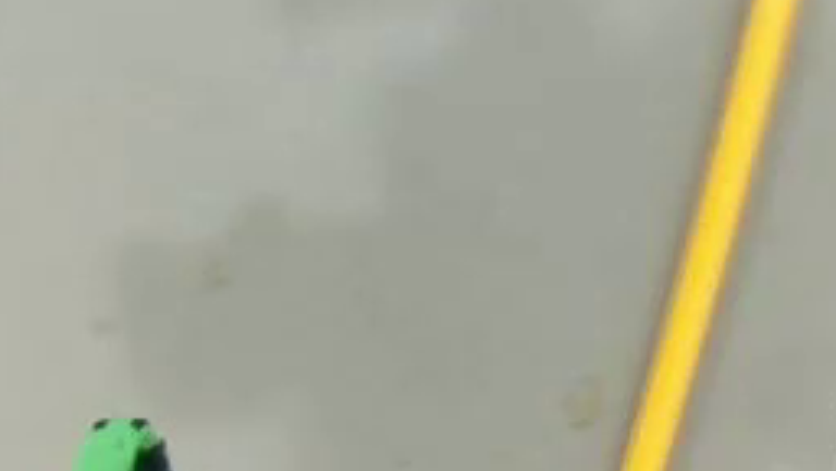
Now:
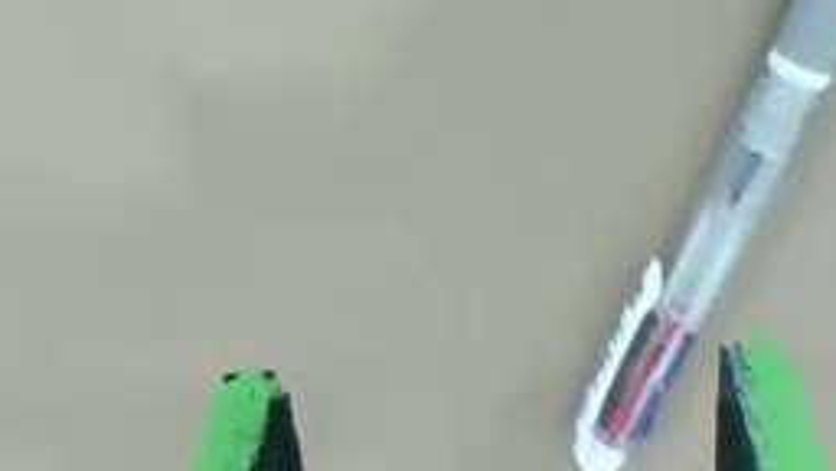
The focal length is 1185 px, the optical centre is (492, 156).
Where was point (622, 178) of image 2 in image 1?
out of view
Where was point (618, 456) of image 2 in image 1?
out of view
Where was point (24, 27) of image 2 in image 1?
out of view
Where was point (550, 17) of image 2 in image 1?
out of view
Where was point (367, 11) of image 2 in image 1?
out of view
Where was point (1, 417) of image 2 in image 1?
out of view
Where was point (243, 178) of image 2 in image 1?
out of view
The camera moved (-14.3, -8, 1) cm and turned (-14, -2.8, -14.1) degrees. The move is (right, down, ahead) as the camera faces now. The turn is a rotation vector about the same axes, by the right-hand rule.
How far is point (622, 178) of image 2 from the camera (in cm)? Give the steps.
Same point in image 1: out of view, so can't triangulate
Depth by eye: about 20.7 cm
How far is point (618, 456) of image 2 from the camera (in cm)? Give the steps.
Same point in image 1: out of view, so can't triangulate
Depth by eye: about 22.4 cm
